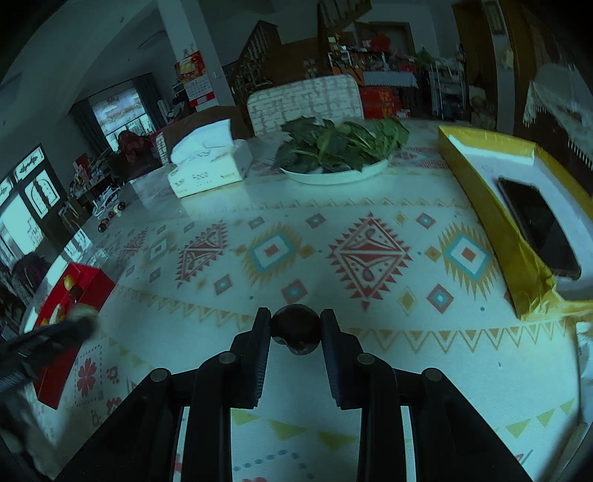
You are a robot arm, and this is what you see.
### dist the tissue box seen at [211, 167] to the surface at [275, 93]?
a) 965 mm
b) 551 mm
b

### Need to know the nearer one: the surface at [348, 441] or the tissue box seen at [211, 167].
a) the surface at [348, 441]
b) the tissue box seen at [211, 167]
a

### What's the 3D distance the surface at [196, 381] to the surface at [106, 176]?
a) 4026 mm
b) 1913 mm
a

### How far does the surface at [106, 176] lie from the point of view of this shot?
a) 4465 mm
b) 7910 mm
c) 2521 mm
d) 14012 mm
c

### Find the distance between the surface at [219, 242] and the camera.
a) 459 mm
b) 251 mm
b

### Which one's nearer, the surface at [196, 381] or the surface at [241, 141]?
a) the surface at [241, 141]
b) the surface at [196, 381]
b

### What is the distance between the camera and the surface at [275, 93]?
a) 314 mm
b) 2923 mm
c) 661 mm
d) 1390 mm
c

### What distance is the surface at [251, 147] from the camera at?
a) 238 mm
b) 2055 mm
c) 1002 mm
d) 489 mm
d

